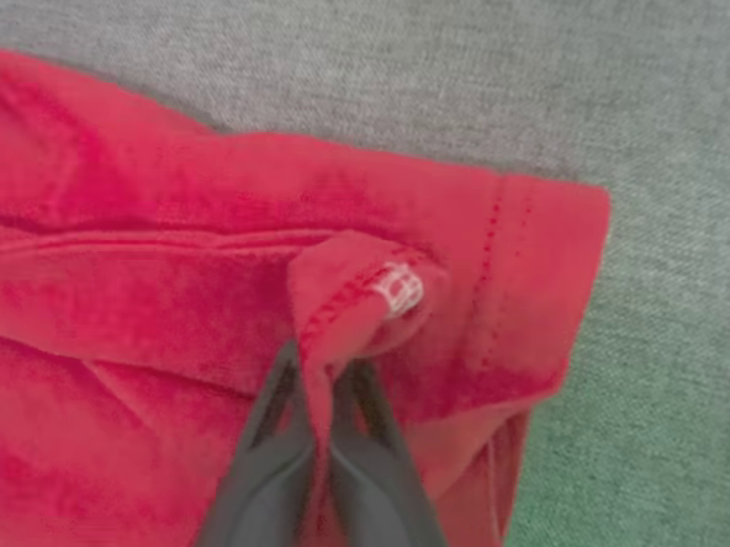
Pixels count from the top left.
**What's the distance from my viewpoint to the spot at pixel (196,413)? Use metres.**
0.117

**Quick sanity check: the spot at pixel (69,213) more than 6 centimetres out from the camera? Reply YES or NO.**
YES.

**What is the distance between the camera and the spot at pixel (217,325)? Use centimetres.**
11.4

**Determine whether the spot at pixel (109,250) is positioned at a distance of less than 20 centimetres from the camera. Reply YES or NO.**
YES.

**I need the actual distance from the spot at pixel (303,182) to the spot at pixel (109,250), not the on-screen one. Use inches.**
1.6

